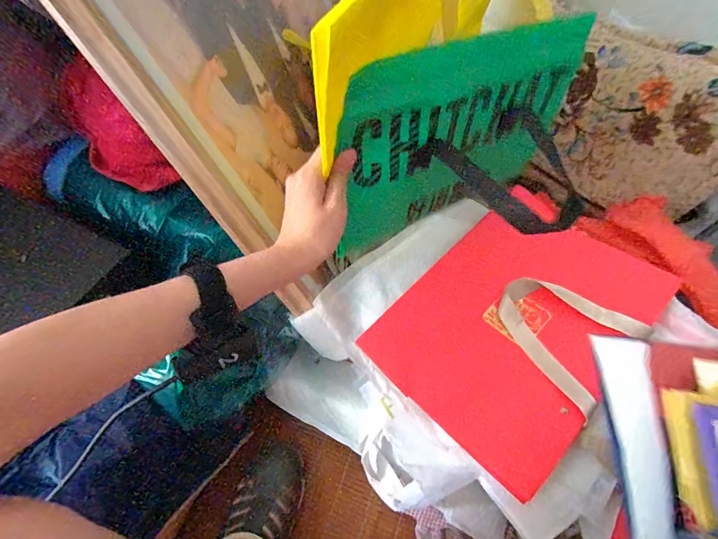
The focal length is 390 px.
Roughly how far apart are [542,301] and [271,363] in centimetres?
36.8

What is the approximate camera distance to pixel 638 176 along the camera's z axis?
2.269ft

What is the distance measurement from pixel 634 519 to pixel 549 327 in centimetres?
25.5

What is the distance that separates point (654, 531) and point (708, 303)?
1.551ft

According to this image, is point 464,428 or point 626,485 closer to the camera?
point 626,485

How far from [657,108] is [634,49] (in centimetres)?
12.4

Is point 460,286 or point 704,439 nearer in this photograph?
point 704,439

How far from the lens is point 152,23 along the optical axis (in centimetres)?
43.2

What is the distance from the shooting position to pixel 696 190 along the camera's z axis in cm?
68.5

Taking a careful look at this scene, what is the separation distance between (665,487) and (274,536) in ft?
1.55

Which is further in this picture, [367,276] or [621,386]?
[367,276]

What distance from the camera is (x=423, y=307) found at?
1.661 ft

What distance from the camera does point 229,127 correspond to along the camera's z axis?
48.4 cm

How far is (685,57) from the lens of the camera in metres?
0.65

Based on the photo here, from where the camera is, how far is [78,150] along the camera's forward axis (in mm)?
561

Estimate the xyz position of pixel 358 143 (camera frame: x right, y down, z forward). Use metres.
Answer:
(0.000, -0.116, 0.354)

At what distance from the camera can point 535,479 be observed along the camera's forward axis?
397mm

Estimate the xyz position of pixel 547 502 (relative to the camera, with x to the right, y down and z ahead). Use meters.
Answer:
(0.189, 0.233, 0.386)

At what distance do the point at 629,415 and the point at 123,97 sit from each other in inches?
19.90

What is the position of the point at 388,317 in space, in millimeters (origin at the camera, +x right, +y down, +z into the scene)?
(38, 62, 497)

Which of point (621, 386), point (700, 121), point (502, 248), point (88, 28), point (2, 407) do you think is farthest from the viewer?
point (700, 121)

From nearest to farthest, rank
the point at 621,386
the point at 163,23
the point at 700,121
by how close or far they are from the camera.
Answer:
the point at 621,386 < the point at 163,23 < the point at 700,121

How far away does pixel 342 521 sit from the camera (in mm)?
573
